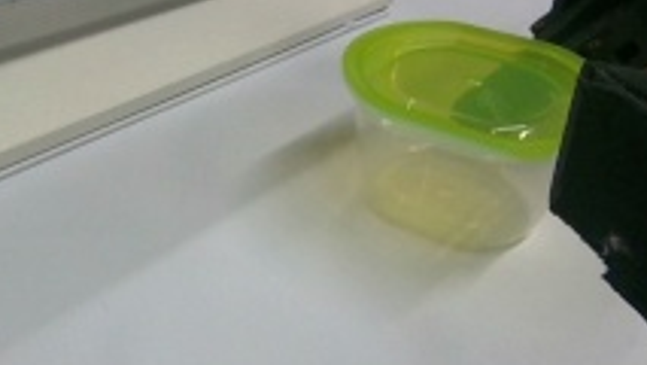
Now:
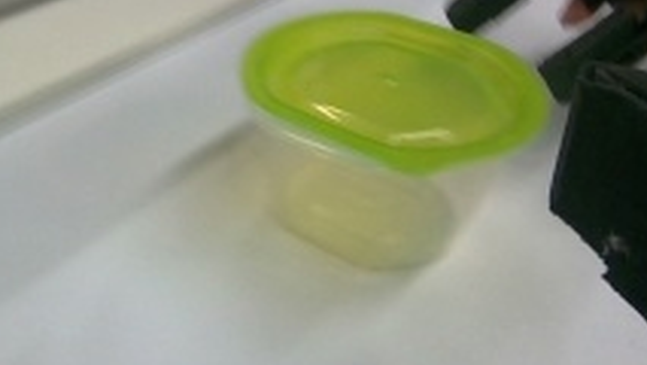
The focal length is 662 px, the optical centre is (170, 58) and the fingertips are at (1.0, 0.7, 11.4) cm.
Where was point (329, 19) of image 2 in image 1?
[421, 26]
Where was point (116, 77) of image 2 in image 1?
[187, 98]
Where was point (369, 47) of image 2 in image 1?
[456, 52]
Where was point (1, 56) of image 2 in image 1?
[78, 73]
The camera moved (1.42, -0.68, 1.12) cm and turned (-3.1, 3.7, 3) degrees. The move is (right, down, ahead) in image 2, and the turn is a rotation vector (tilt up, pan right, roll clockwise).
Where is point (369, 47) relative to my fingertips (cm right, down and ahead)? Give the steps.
Same point in image 1: (456, 52)
Lens distortion: too large to triangulate
Estimated depth ≈ 26.4 cm
Right of the camera = (x - centre x) × depth / focal length = (369 - 170) × 26.4 / 662 = 7.9 cm
Down from the camera = (y - centre y) × depth / focal length = (47 - 58) × 26.4 / 662 = -0.4 cm
From the fingertips = (right, down, depth) - fingertips = (7.9, -0.4, 26.4) - (1.0, 0.7, 11.4) = (6.9, -1.1, 15.0) cm
Would closing now pinch that exact spot? no
